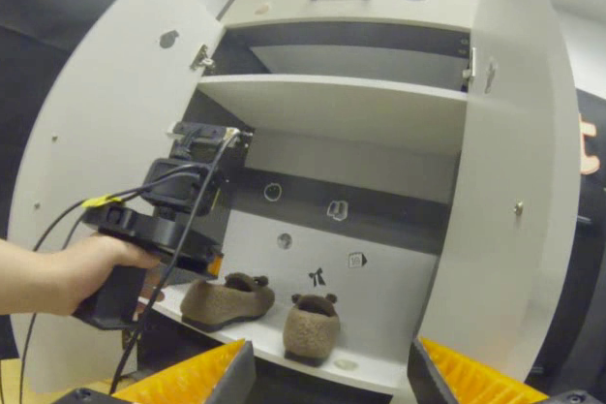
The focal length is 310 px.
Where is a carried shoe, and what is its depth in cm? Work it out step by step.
Pixel: (311, 328)
Endpoints: (286, 317), (339, 331)
Span in pixels = √((339 - 286)² + (331 - 317)²) = 55 px
Actual span ≈ 7.1 cm
Distance = focal length × actual span / span in pixels = 310 × 7.1 / 55 = 40.0 cm
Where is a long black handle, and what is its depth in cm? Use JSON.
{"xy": [108, 309], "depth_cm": 18.4}
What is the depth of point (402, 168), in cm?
62.6
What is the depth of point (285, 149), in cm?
70.0
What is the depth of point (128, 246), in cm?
20.0
